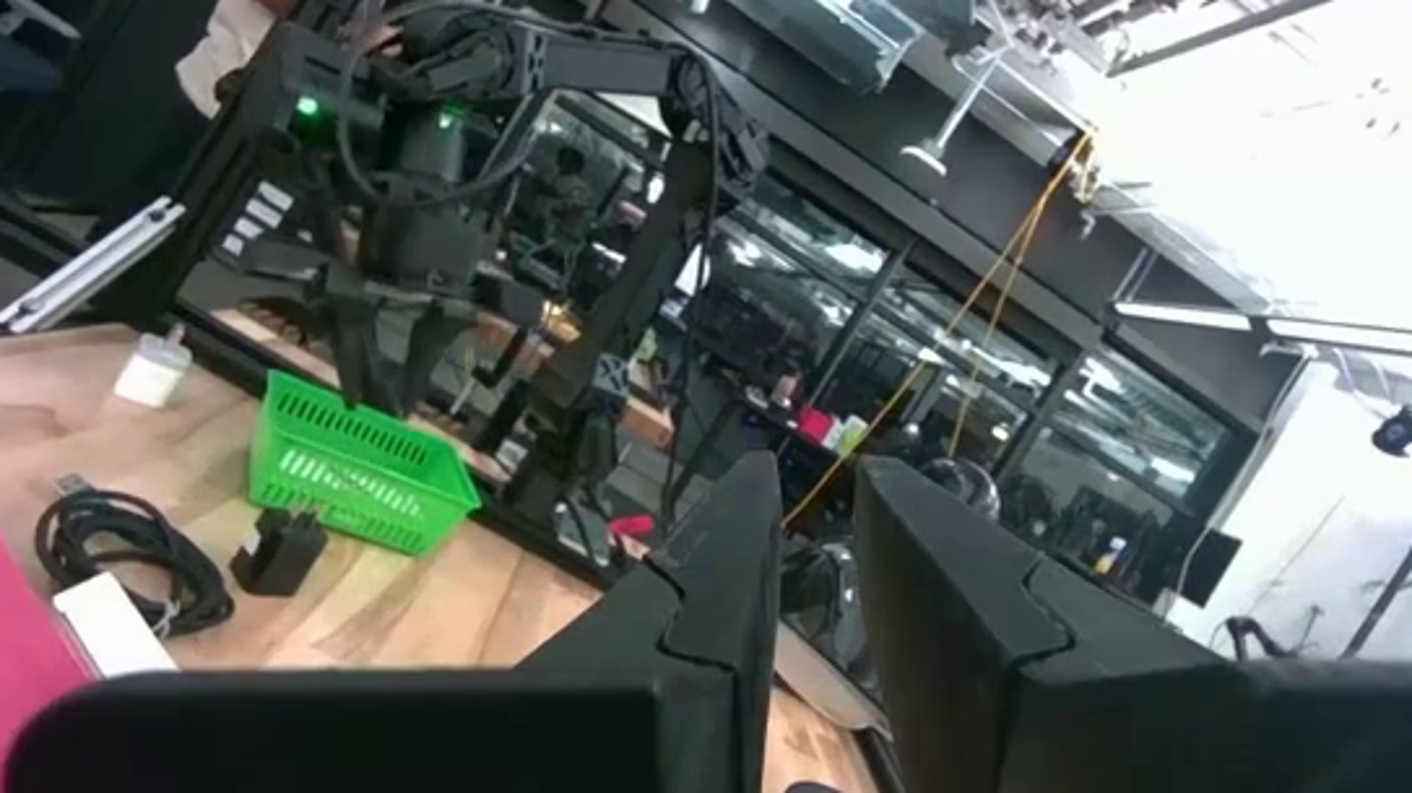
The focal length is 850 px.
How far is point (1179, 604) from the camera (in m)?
3.776
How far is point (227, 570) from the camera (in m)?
0.465
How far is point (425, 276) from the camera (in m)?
0.533
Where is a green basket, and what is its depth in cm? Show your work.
Position in the image: (349, 464)
Edge pixels: (255, 433), (480, 507)
Span in the image = sqrt((480 - 255)^2 + (507 - 433)^2) = 237 px
True span: about 15.3 cm
Distance = focal length * true span / span in the image = 850 * 15.3 / 237 = 54.9 cm
